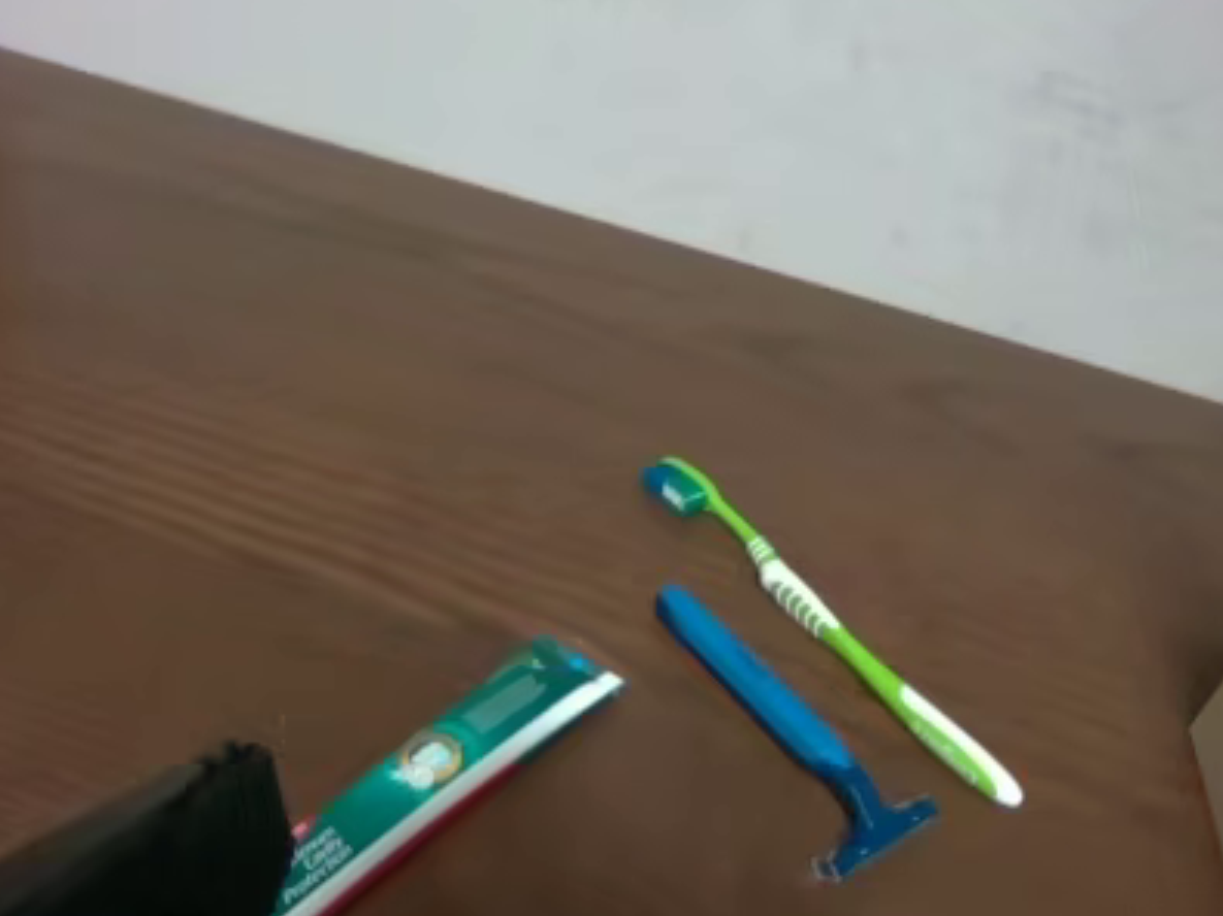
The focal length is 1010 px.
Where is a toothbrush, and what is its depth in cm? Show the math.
Position in the image: (679, 487)
Opposite edges: (656, 464), (1020, 800)
Apparent size = √((1020 − 656)² + (800 − 464)²) = 495 px
Real size ≈ 18.2 cm
Depth = focal length × real size / apparent size = 1010 × 18.2 / 495 = 37.1 cm
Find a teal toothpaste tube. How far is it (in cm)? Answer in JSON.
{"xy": [549, 688], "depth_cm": 29.6}
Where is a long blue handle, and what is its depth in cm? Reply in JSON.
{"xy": [803, 734], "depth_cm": 30.0}
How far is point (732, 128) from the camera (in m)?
0.58
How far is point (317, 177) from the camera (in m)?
0.58
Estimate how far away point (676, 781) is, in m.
0.29
